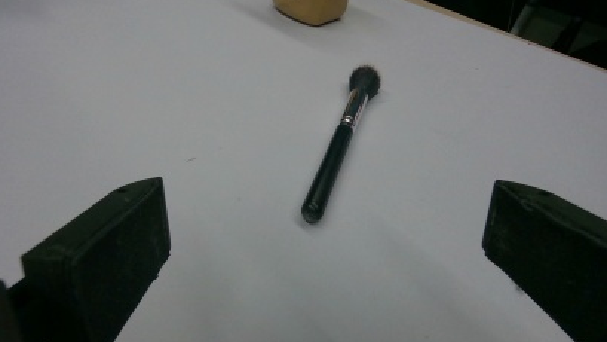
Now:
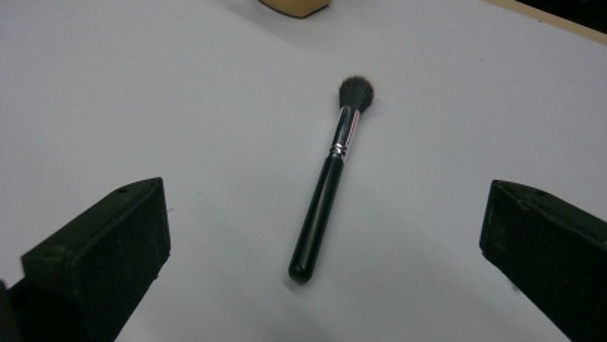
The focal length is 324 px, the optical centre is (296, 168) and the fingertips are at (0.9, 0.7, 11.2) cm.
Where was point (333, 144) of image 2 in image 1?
[343, 117]
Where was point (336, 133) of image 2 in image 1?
[345, 110]
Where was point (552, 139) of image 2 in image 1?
[548, 139]
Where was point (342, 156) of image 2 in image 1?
[351, 126]
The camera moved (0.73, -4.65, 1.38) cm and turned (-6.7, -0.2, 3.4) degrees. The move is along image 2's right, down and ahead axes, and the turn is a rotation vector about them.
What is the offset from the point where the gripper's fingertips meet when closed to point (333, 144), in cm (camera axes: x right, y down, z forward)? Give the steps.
Match in image 1: (343, 117)
Lens distortion: small
Corrected for the turn = (343, 117) rotated by (6.7, 0.2, -3.4) degrees = (341, 74)
Disparity in y = 74 - 144 = -70 px
Pixels from centre = 74 - 168 = -94 px
Depth = (focal length * move down - pixels from centre * move ahead) / disparity = (324 * (-4.65) - (-94) * 1.38) / (-70) = (-1506.6 - (-129.72)) / (-70) = -1376.88 / (-70) = 19.7 cm
Right of the camera = (x - centre x) * depth / focal length = (333 - 296) * 19.7 / 324 = 2.2 cm
Down from the camera = (y - centre y) * depth / focal length = (144 - 168) * 19.7 / 324 = -1.5 cm
Offset = (right, down, depth) - fingertips = (2.2, -1.5, 19.7) - (0.9, 0.7, 11.2) = (1.3, -2.2, 8.5) cm
Between the fingers? no
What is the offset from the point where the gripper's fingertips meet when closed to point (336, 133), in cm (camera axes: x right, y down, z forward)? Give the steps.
Match in image 1: (345, 110)
Lens distortion: small
Corrected for the turn = (345, 110) rotated by (6.7, 0.2, -3.4) degrees = (343, 67)
Disparity in y = 67 - 133 = -66 px
Pixels from centre = 67 - 168 = -101 px
Depth = (focal length * move down - pixels from centre * move ahead) / disparity = (324 * (-4.65) - (-101) * 1.38) / (-66) = (-1506.6 - (-139.38)) / (-66) = -1367.22 / (-66) = 20.7 cm
Right of the camera = (x - centre x) * depth / focal length = (336 - 296) * 20.7 / 324 = 2.6 cm
Down from the camera = (y - centre y) * depth / focal length = (133 - 168) * 20.7 / 324 = -2.2 cm
Offset = (right, down, depth) - fingertips = (2.6, -2.2, 20.7) - (0.9, 0.7, 11.2) = (1.7, -2.9, 9.5) cm
Between the fingers? no
